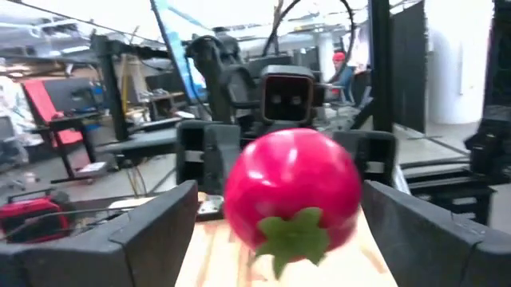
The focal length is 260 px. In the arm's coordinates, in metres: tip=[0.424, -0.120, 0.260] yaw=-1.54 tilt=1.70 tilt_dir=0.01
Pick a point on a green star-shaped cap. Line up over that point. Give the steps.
Green star-shaped cap: pixel (297, 239)
Going straight down, the gripper lands at: (281, 190)
Offset right in the image ≈ 0.005 m
Offset up in the image ≈ -0.004 m
Image right, in the arm's axes = (cos(yaw), sin(yaw)) = (cos(-1.54), sin(-1.54)) = (0.031, -1.000)
Image up, in the arm's axes = (-sin(yaw), cos(yaw)) = (1.000, 0.031)
Move = offset right × image right + offset up × image up = 0.005 × (0.031, -1.000) + (-0.004) × (1.000, 0.031) = (-0.004, -0.005) m
Target = tip + move = (0.424, -0.120) + (-0.004, -0.005) = (0.420, -0.125) m
Distance to move = √((-0.004)² + (-0.005)²) = 0.006 m
Already lined up (within 0.02 m)? 0.006 < 0.02, so yes
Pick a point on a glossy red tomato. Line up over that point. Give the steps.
Glossy red tomato: pixel (293, 174)
Going straight down, the gripper lands at: (281, 190)
Offset right in the image ≈ 0.006 m
Offset up in the image ≈ 0.000 m
Image right, in the arm's axes = (cos(yaw), sin(yaw)) = (cos(-1.54), sin(-1.54)) = (0.031, -1.000)
Image up, in the arm's axes = (-sin(yaw), cos(yaw)) = (1.000, 0.031)
Move = offset right × image right + offset up × image up = 0.006 × (0.031, -1.000) + 0.000 × (1.000, 0.031) = (0.000, -0.006) m
Target = tip + move = (0.424, -0.120) + (0.000, -0.006) = (0.424, -0.126) m
Distance to move = √(0.000² + (-0.006)²) = 0.006 m
Already lined up (within 0.02 m)? 0.006 < 0.02, so yes
